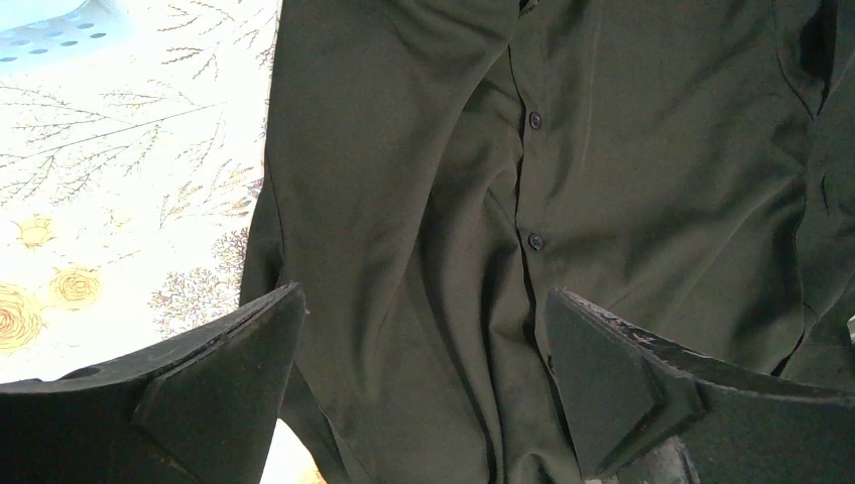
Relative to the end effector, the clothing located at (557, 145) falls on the right.
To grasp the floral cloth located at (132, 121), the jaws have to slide left.
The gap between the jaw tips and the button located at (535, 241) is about 201 mm.
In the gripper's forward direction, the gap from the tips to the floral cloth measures 142 mm.
